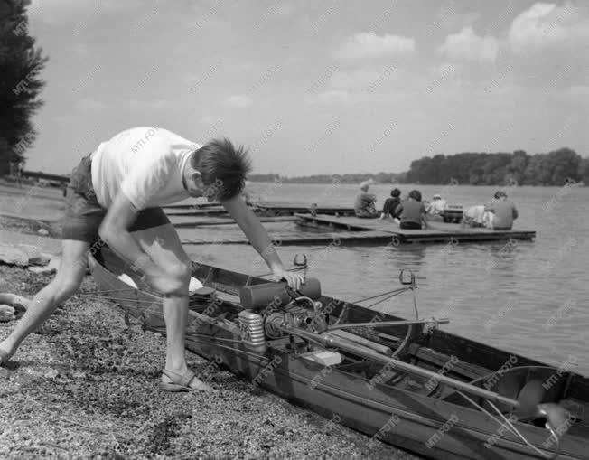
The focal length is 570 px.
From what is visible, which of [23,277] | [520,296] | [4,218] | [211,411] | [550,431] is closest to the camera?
[550,431]

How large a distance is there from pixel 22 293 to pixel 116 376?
345cm

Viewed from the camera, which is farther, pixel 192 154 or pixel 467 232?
pixel 467 232

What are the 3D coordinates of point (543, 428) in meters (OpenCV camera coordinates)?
(1.63, 1.30, 3.75)

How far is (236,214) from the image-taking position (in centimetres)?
467

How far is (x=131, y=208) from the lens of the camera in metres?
3.89

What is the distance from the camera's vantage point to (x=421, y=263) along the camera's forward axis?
1523 centimetres

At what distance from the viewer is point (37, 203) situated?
26891 millimetres

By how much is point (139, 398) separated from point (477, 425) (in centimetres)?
261

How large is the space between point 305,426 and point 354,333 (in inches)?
66.9

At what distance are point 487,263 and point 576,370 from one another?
885cm

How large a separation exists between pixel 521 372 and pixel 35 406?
357cm

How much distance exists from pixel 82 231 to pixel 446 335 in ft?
10.8

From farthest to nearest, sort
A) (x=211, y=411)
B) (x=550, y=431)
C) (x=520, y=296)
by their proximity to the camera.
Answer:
(x=520, y=296) → (x=211, y=411) → (x=550, y=431)

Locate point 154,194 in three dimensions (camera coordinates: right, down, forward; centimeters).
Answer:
(-97, -25, 398)

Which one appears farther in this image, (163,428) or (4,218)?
(4,218)

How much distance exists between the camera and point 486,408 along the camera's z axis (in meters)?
4.30

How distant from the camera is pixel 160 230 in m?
4.43

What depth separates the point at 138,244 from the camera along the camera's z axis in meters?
4.38

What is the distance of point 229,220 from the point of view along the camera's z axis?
2627 centimetres

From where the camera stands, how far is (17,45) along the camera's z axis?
35.9 metres

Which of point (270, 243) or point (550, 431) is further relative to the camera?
point (270, 243)

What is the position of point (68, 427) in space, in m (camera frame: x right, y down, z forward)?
(-1.50, 1.31, 3.79)
